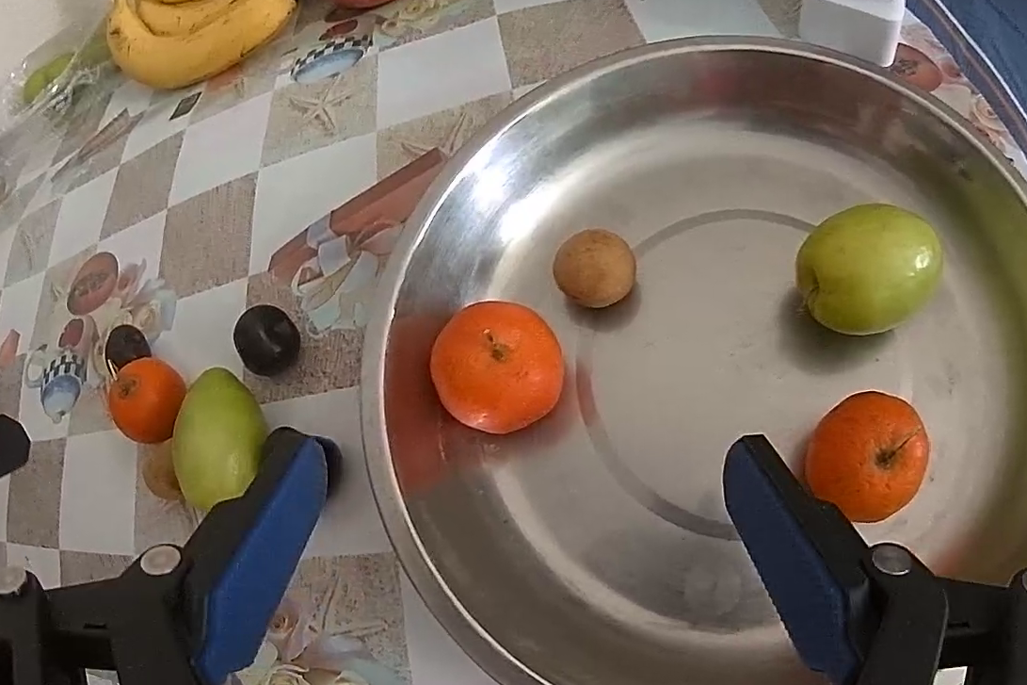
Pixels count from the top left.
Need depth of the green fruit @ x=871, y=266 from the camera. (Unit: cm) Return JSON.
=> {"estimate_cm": 14.3}
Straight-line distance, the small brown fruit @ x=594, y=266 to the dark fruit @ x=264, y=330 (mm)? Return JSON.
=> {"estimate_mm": 122}
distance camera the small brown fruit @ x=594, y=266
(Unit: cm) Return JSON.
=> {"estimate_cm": 18.1}
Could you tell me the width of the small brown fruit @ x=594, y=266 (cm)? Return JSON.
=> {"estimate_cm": 2.6}
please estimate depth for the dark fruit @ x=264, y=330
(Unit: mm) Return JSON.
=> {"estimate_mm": 201}
